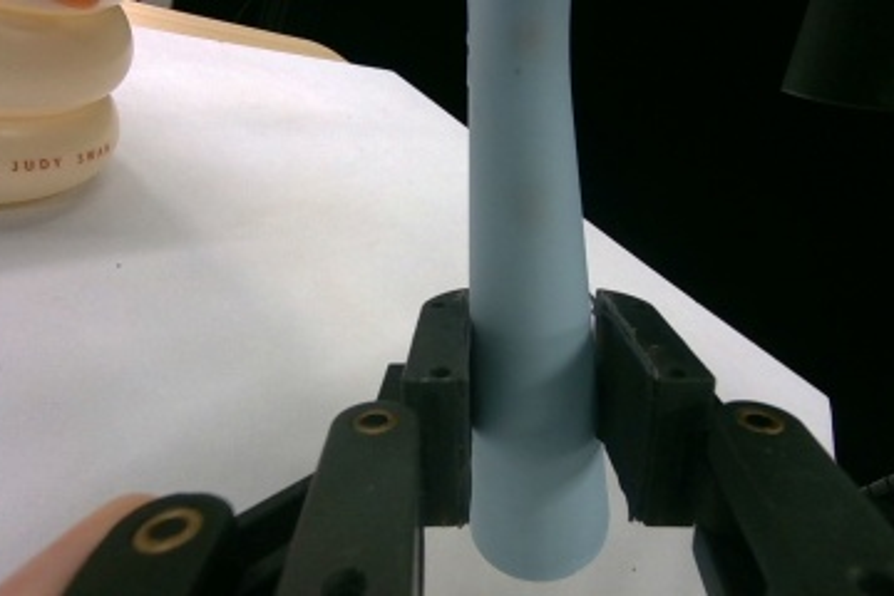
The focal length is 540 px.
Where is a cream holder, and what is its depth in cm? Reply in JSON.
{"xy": [33, 155], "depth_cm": 16.6}
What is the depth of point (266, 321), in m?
0.201
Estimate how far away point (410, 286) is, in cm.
26.8
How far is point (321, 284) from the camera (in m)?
0.234
